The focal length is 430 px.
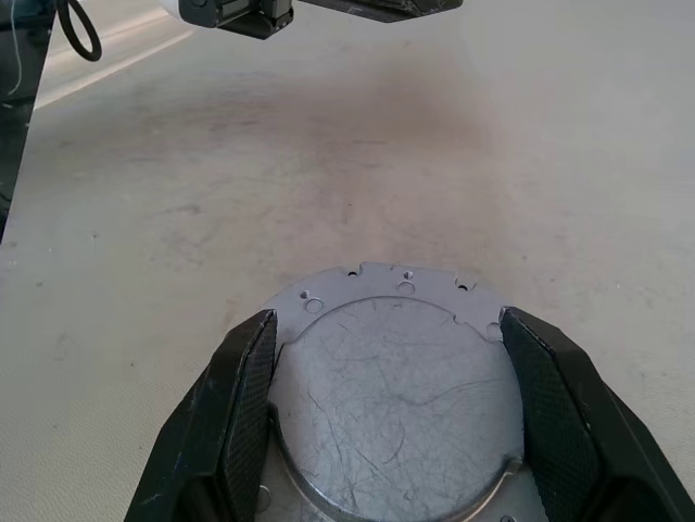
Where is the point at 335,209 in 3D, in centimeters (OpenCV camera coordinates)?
(-0.3, -2.4, 20.0)

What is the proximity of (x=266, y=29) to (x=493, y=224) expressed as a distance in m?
0.125

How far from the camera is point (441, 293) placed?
0.376ft

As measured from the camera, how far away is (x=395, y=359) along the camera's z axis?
99 millimetres

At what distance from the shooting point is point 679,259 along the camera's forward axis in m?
0.165

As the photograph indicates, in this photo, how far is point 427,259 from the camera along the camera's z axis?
17.4 cm

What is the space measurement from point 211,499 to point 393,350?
0.169 ft

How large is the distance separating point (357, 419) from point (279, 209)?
0.131 meters

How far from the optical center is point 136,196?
0.717ft

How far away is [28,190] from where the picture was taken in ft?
0.751

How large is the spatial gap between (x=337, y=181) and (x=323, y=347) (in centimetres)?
12.7

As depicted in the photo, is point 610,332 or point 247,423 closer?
point 247,423

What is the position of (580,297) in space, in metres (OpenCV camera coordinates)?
(0.087, 0.014, 0.154)

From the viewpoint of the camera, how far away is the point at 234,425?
2.71 inches

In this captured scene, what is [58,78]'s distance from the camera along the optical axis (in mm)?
319

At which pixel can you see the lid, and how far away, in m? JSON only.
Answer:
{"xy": [395, 396], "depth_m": 0.093}

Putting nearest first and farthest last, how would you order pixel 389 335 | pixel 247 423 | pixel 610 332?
pixel 247 423, pixel 389 335, pixel 610 332

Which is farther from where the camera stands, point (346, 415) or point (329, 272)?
point (329, 272)
